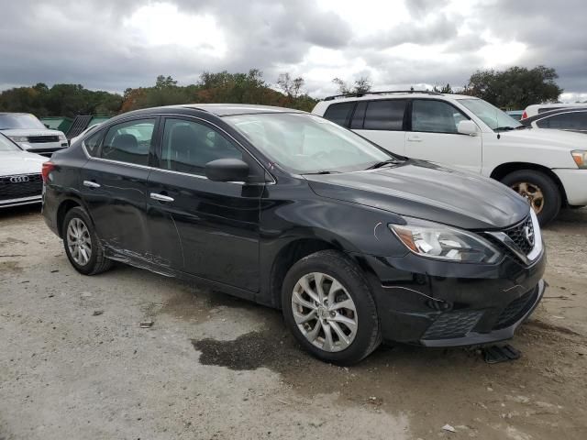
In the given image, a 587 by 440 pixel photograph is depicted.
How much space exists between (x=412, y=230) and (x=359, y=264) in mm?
347

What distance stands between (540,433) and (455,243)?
100 centimetres

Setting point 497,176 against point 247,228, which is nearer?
point 247,228

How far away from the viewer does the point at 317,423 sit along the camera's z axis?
2.66 meters

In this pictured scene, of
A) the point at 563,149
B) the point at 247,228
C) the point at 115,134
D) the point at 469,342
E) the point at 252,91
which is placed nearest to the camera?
the point at 469,342

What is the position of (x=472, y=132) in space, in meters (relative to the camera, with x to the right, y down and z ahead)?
(2.35, -1.15, 6.88)

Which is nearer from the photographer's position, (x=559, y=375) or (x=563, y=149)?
(x=559, y=375)

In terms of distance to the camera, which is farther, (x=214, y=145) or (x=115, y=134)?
(x=115, y=134)

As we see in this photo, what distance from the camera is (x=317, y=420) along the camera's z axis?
268 centimetres

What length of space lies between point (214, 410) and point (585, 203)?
5531 millimetres

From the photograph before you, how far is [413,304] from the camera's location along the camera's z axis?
282 cm

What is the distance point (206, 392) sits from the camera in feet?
9.70

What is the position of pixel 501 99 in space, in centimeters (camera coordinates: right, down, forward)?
(1828, -1061, 4609)

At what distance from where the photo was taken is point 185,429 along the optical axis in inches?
103

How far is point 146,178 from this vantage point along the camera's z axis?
4.14 meters

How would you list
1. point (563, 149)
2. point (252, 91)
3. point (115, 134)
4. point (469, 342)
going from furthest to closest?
point (252, 91), point (563, 149), point (115, 134), point (469, 342)

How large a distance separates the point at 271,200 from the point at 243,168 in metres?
0.27

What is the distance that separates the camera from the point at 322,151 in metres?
3.97

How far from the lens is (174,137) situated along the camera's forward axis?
4098mm

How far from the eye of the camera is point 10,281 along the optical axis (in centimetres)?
497

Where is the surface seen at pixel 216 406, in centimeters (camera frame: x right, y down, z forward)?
(-41, 101, 282)

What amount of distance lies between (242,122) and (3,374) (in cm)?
229

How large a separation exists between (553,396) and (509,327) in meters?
0.41
